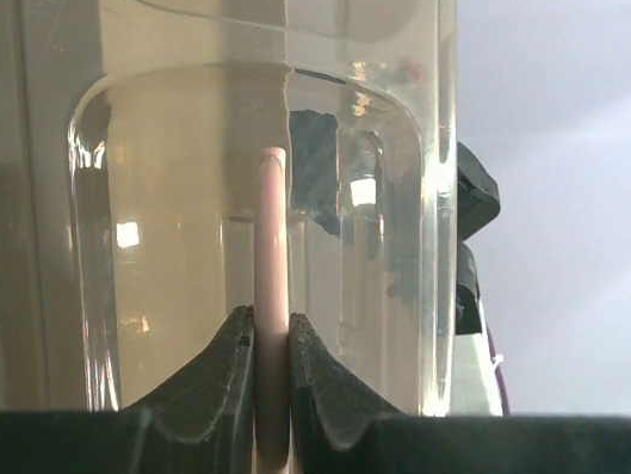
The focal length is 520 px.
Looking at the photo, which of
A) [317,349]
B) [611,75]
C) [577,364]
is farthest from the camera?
[577,364]

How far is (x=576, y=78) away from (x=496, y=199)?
53.2 cm

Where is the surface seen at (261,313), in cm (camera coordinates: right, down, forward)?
(-1.3, 1.8, 12.2)

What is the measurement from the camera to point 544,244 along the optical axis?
875 millimetres

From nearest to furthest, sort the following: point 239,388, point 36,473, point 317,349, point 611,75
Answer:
point 36,473 < point 239,388 < point 317,349 < point 611,75

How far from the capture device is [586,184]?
84.7cm

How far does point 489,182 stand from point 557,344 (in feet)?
1.93

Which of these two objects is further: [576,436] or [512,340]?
[512,340]

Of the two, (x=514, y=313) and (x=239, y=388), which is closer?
(x=239, y=388)

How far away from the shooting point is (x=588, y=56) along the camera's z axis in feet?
2.69

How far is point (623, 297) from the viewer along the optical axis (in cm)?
85.8

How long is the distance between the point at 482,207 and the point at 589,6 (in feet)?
1.90

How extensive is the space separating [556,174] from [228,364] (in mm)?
867

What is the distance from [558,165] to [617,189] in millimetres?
94

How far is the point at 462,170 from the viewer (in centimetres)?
39.3

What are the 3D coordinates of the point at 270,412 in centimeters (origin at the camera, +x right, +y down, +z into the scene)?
(-1.0, 4.0, 11.7)

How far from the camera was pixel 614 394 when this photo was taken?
88.1 cm

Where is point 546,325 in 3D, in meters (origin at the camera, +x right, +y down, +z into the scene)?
(0.390, 0.150, 0.890)

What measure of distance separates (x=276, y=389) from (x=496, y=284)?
84.5 centimetres

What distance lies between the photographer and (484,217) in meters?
0.42

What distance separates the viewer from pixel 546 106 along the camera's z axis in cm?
84.1

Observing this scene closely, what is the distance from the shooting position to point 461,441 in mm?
33
